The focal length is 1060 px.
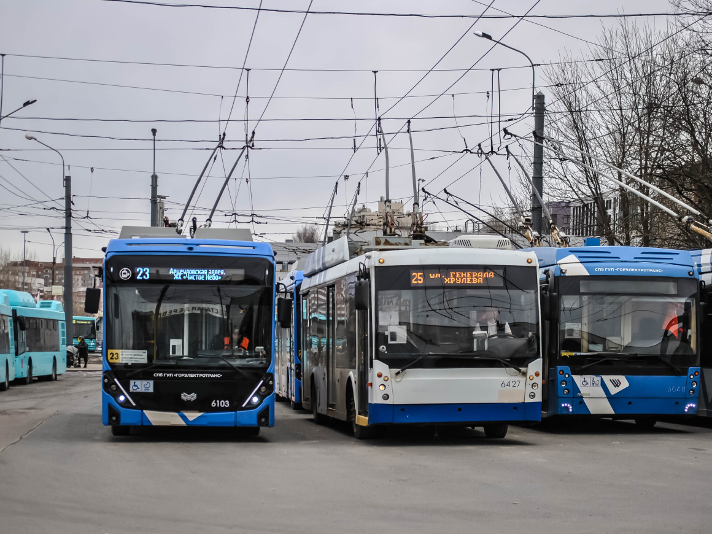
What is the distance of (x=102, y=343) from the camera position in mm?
14271

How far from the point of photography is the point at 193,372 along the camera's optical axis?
14.4m

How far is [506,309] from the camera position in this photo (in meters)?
14.5

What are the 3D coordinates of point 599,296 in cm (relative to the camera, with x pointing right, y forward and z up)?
(376, 1639, -46)

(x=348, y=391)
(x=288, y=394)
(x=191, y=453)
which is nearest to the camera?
(x=191, y=453)

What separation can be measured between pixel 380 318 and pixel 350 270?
63.6 inches

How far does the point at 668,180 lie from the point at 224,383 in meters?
14.9

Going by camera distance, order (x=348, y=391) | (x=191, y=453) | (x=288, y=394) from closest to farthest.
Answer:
(x=191, y=453), (x=348, y=391), (x=288, y=394)

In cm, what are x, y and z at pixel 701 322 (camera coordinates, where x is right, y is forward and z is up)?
(535, 1643, -86)

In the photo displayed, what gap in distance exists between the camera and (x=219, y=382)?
47.4 feet

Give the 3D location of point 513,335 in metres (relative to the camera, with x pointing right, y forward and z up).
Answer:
(2.15, 14.47, -0.93)

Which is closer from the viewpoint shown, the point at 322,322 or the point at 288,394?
the point at 322,322

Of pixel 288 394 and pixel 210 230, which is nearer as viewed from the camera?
pixel 210 230

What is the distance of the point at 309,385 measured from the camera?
19.6 m

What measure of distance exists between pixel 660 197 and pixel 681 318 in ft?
45.1

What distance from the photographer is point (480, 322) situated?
47.3 feet

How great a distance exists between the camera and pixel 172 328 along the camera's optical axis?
14.6 meters

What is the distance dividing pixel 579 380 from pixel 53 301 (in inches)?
1278

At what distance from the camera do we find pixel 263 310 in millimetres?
15007

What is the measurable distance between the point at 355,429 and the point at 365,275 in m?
2.40

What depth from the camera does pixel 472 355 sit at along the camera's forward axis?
14267 millimetres

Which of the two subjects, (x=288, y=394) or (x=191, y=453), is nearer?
(x=191, y=453)

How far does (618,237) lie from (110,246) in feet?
67.2
